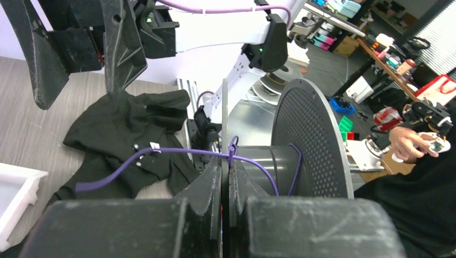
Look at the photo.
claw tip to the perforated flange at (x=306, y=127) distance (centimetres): 6
